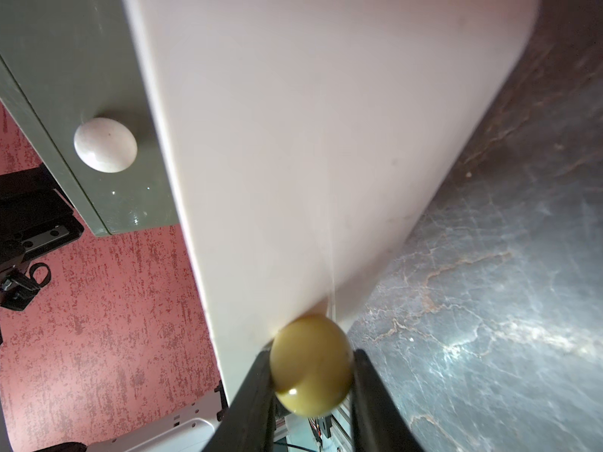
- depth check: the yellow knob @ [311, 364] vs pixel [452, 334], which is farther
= pixel [452, 334]
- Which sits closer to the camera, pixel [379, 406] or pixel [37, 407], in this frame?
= pixel [379, 406]
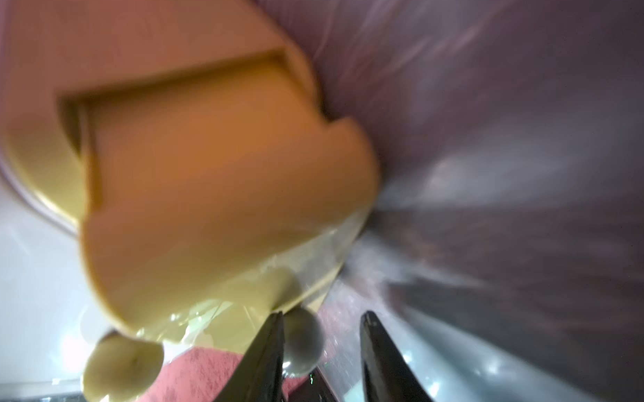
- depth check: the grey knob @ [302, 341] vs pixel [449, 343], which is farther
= grey knob @ [302, 341]
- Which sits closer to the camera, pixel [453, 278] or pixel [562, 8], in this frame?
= pixel [562, 8]
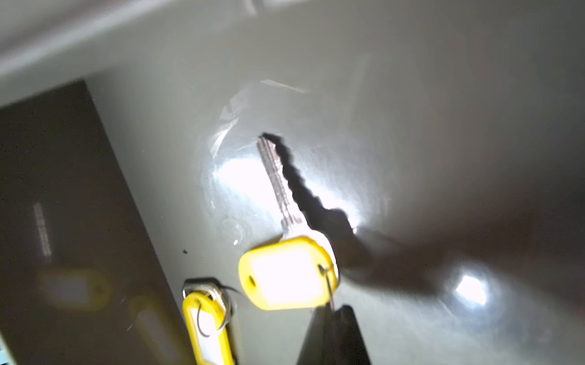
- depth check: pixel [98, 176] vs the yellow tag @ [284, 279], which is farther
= pixel [98, 176]
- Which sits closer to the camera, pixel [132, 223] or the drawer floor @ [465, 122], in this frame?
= drawer floor @ [465, 122]
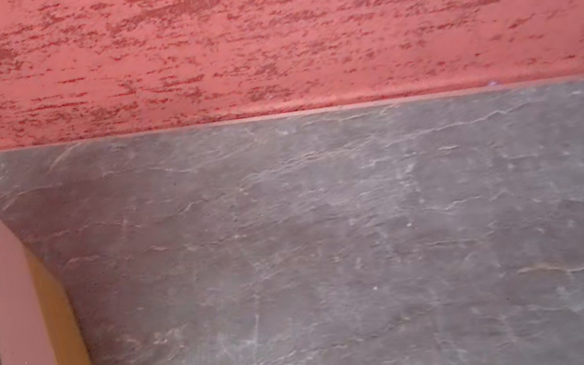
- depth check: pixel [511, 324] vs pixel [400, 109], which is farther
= pixel [400, 109]
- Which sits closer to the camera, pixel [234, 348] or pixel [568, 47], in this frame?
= pixel [234, 348]
